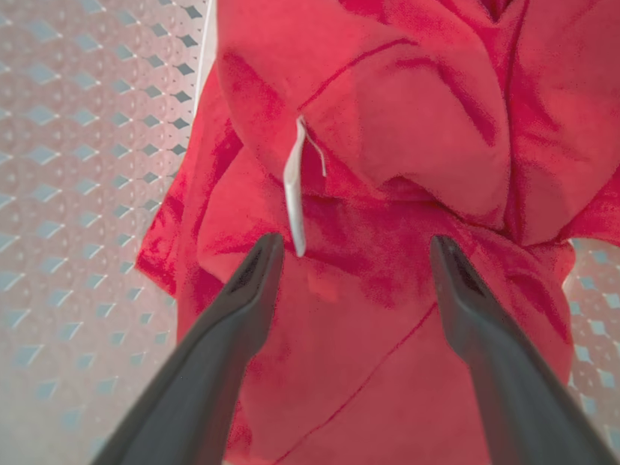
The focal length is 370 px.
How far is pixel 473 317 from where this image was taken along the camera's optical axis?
0.245 feet

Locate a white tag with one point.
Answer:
(294, 193)

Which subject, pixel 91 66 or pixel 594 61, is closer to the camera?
pixel 594 61

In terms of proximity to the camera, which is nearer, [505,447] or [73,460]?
[505,447]

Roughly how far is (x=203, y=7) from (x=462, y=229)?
14.7 cm

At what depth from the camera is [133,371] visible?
0.154 metres

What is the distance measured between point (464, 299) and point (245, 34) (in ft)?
0.289

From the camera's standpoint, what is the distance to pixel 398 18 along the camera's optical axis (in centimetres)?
11.9

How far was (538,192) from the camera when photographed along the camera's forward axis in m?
0.126

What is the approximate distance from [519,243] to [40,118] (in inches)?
6.79

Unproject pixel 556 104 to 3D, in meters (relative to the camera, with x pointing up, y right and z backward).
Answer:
(0.041, 0.080, -0.110)

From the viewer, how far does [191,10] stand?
159 mm

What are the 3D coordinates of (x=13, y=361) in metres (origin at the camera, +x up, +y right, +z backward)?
(-0.040, -0.092, -0.120)

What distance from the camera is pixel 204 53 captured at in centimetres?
17.1

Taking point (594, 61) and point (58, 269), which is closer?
point (594, 61)

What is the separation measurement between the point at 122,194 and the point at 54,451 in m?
0.092

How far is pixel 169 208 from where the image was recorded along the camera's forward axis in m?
0.174

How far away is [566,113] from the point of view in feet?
0.360
